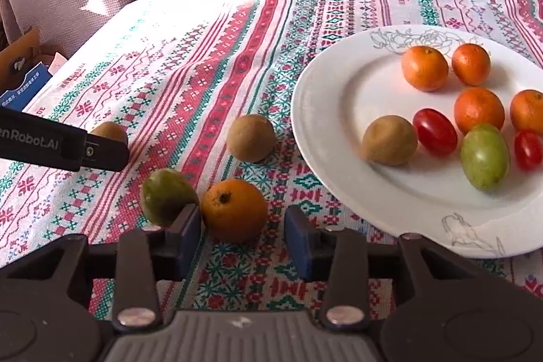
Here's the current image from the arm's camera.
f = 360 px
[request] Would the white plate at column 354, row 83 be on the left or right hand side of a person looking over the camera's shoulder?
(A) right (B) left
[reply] A
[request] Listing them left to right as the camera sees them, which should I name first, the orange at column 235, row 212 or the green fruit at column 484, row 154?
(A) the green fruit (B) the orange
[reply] B
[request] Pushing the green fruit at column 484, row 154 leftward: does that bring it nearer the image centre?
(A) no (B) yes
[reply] B
